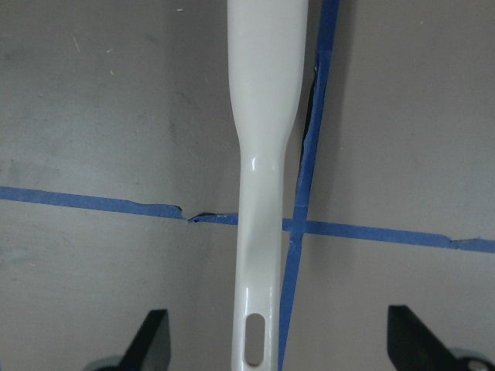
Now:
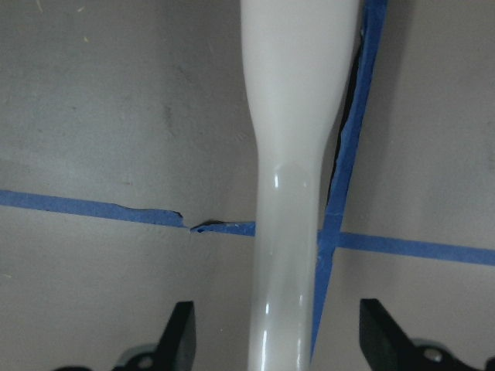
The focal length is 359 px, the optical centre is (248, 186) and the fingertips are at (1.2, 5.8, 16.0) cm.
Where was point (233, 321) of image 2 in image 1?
[222, 300]
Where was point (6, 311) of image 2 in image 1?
[28, 297]
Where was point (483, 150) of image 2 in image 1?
[409, 154]
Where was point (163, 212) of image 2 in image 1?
[166, 206]
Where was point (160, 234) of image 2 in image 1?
[163, 225]
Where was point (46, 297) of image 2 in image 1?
[64, 283]
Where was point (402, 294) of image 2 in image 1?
[358, 273]
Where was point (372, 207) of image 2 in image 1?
[330, 200]
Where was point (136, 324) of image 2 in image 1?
[140, 305]
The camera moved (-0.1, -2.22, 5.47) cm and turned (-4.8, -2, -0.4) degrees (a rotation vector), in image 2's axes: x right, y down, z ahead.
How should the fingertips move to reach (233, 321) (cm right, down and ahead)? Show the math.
Same point in image 1: (222, 300)
Lens distortion: small
With the camera's turn undone = (222, 300) rotated by (4.8, 2, 0.4) degrees = (234, 267)
Shift in y = 267 - 321 = -54 px
Pixels from centre = 267 - 186 = 81 px
Depth = (focal length · move down - pixels from centre · move ahead) / shift = (359 · (-2.22) - 81 · 5.47) / (-54) = (-796.98 - 443.07) / (-54) = -1240.05 / (-54) = 23.0 cm
Right of the camera = (x - centre x) · depth / focal length = (233 - 248) · 23.0 / 359 = -1.0 cm
Down from the camera = (y - centre y) · depth / focal length = (321 - 186) · 23.0 / 359 = 8.6 cm
From the fingertips = (right, down, depth) - fingertips = (-1.0, 8.6, 23.0) - (1.2, 5.8, 16.0) = (-2.2, 2.8, 7.0) cm
Would closing now pinch that exact spot? no
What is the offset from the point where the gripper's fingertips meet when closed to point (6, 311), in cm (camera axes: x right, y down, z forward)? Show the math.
Same point in image 1: (28, 297)
Lens distortion: small
With the camera's turn undone = (28, 297) rotated by (4.8, 2, 0.4) degrees = (49, 262)
Shift in y = 262 - 311 = -49 px
Pixels from centre = 262 - 186 = 76 px
Depth = (focal length · move down - pixels from centre · move ahead) / shift = (359 · (-2.22) - 76 · 5.47) / (-49) = (-796.98 - 415.72) / (-49) = -1212.7 / (-49) = 24.7 cm
Right of the camera ≈ -16.8 cm
Down from the camera ≈ 8.7 cm
From the fingertips = (right, down, depth) - fingertips = (-16.8, 8.7, 24.7) - (1.2, 5.8, 16.0) = (-18.0, 2.9, 8.7) cm
Would closing now pinch that exact spot? no
